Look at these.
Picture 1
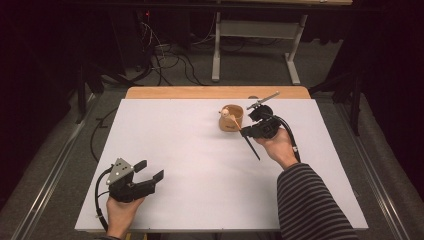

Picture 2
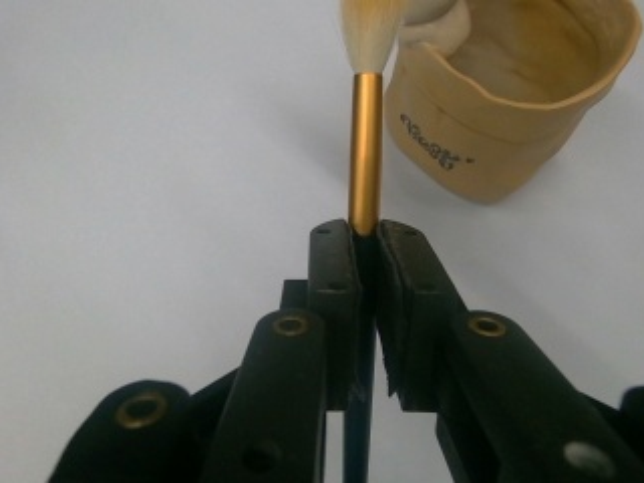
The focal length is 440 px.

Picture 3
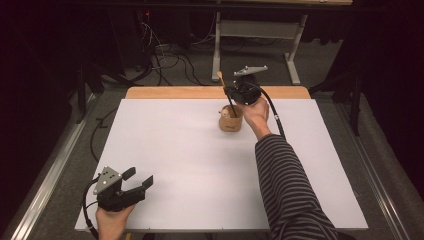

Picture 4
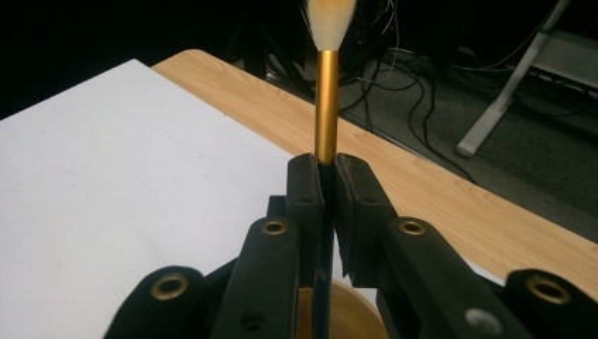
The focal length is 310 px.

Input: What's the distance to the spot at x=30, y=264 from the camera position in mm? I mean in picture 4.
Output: 246 millimetres
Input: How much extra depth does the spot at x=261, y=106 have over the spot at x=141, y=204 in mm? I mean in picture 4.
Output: 121 millimetres
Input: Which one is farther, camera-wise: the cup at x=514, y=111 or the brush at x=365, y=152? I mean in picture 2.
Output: The cup
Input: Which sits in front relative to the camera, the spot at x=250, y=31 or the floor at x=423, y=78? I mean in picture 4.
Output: The spot at x=250, y=31
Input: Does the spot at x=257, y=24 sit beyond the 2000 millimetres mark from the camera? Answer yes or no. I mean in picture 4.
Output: No
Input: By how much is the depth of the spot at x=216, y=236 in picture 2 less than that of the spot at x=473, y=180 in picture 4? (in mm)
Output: 968 millimetres
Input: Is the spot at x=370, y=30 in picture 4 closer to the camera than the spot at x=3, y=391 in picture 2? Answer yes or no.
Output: No
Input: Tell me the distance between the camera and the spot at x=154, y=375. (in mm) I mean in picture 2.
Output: 206 millimetres
